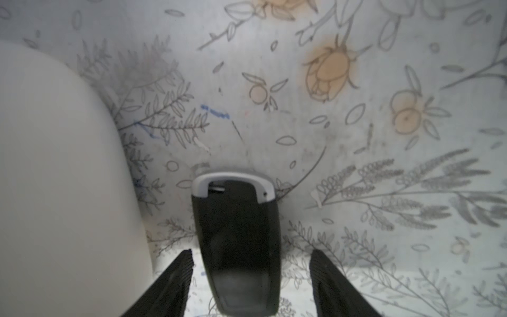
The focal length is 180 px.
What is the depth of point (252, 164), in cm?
8.8
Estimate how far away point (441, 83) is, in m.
0.07
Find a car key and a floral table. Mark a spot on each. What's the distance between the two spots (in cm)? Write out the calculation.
Car key: pixel (235, 241), depth ≈ 8.2 cm
Floral table: pixel (356, 137), depth ≈ 7.9 cm
Difference in the image plane ≈ 7.0 cm
Depth difference = 8.2 - 7.9 = 0.3 cm
Distance = √(difference in the image plane² + depth difference²) = √(7.0² + 0.3²) = 7.0 cm
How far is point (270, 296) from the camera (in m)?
0.09
